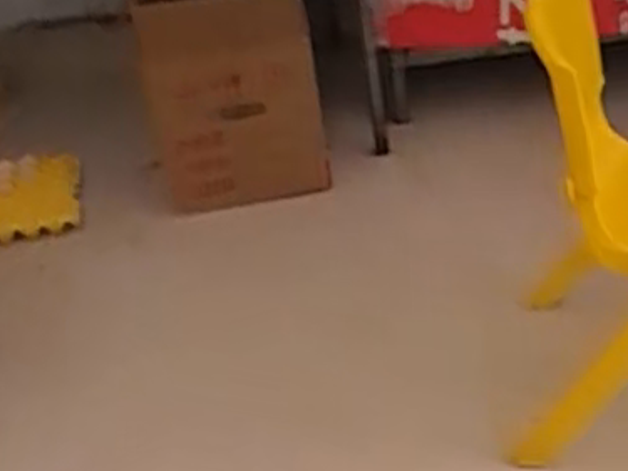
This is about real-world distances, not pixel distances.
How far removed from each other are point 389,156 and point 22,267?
2.389 feet

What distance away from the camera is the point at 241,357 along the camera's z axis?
1864 mm

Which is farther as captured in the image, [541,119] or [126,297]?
[541,119]

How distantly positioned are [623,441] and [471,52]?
0.943 meters

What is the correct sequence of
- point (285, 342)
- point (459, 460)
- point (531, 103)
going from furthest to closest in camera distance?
point (531, 103), point (285, 342), point (459, 460)

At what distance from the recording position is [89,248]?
198.7 cm

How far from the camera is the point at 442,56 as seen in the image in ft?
6.832

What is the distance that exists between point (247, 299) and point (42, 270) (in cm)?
38.3

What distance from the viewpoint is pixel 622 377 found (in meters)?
1.375

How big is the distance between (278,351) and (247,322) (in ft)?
0.241

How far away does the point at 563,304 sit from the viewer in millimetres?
1686

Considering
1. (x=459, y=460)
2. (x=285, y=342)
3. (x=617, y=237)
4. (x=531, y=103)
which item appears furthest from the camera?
(x=531, y=103)

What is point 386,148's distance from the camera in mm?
2178

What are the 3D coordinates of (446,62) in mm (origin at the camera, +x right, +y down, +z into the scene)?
(259, -336, 2115)

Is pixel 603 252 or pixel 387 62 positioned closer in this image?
pixel 603 252

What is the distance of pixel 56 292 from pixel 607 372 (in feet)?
3.358

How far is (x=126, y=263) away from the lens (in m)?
1.945

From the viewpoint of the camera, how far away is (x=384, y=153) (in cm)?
218.0

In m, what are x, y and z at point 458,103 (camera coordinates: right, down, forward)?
(0.296, -0.272, 2.222)

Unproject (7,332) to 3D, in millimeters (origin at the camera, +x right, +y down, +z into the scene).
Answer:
(-532, 171, 1946)

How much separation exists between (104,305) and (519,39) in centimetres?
92.8

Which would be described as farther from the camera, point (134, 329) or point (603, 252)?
point (134, 329)

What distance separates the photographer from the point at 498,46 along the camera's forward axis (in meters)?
2.097
